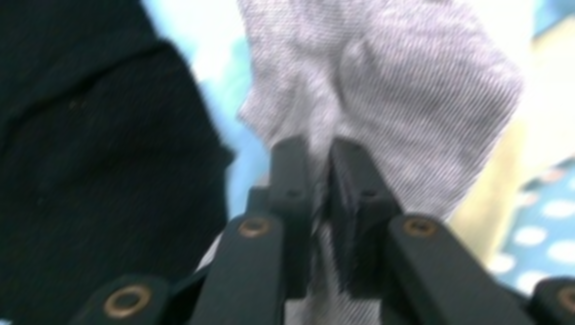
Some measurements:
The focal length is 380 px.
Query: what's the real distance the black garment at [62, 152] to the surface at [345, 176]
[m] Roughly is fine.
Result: 0.10 m.
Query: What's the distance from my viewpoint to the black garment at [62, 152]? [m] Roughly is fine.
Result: 0.13 m.
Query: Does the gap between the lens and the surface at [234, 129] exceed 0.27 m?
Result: No.
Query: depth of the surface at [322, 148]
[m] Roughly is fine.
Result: 0.11 m.
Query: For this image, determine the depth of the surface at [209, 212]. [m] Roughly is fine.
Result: 0.15 m.
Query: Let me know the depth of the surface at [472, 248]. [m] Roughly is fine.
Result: 0.14 m.
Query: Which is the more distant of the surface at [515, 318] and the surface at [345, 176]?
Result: The surface at [345, 176].
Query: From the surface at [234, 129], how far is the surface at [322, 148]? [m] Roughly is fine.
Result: 0.05 m.
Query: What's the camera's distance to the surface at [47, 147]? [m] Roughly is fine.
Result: 0.13 m.
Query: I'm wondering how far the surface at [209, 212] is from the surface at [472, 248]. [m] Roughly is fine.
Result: 0.10 m.
